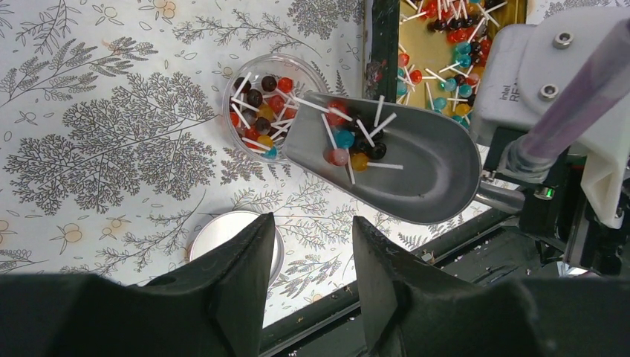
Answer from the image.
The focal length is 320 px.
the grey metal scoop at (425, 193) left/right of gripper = right
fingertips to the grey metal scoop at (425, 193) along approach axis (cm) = 7.3
